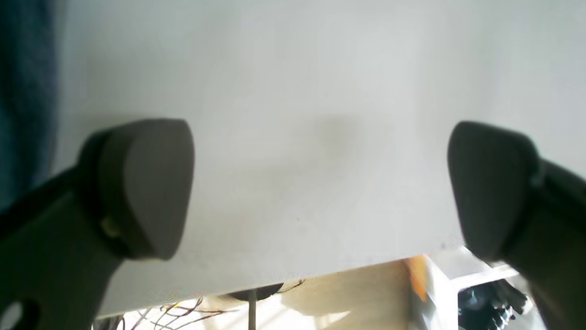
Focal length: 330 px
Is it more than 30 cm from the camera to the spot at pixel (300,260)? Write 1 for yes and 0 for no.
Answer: 0
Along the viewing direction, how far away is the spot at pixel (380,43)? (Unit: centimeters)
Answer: Roughly 15.1 cm from the viewpoint.
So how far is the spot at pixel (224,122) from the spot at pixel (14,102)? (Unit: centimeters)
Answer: Around 8.1 cm, point to point.
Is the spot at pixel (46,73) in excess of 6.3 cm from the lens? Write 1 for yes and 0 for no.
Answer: 1
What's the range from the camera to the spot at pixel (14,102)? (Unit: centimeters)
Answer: Estimated at 13.8 cm.
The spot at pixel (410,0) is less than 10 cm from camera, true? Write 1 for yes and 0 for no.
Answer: 0
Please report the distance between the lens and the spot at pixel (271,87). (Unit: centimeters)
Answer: It's roughly 15.0 cm from the lens.
